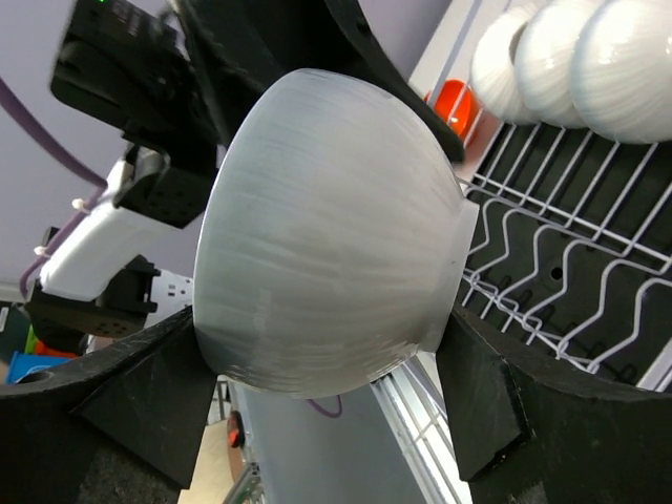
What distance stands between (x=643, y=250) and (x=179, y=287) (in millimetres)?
488

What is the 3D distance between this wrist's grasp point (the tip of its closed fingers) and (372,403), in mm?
542

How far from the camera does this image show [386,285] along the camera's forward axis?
113 millimetres

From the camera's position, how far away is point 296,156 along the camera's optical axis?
0.345ft

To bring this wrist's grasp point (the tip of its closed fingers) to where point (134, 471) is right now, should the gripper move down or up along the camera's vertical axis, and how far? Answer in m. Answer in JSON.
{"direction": "down", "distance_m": 0.027}

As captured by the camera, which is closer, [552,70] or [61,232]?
[552,70]

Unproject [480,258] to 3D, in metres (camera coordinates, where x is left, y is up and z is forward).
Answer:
(-0.155, -0.010, 0.468)

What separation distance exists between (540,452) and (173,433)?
82 millimetres

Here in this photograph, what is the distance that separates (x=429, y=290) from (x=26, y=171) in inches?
30.46

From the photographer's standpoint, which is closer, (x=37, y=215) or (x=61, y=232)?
(x=61, y=232)

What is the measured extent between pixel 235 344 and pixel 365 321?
37 millimetres

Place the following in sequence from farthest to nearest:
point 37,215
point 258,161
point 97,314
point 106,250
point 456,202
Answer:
point 37,215 → point 97,314 → point 106,250 → point 456,202 → point 258,161

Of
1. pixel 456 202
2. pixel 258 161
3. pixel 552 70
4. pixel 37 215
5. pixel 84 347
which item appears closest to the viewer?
pixel 258 161

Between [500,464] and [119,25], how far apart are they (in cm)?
26.5

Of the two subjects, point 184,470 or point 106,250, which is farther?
point 106,250

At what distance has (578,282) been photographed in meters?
0.368

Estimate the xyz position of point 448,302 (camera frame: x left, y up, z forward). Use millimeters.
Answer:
(-32, -16, 125)

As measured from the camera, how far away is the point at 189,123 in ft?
0.889

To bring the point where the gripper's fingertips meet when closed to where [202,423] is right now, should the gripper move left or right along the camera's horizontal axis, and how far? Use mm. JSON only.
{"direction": "left", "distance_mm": 36}

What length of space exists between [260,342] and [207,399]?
0.096ft

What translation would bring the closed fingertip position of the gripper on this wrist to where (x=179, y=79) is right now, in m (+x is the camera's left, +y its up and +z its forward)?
(0.094, 0.122, 0.099)

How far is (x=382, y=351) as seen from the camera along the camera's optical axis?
125 mm

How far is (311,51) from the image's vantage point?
20.4 centimetres

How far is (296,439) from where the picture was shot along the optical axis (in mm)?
800

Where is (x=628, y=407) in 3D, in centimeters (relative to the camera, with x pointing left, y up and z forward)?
(-3.1, -1.7, 4.5)

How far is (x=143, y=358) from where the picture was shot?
0.087 metres

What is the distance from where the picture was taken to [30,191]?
67.7 cm
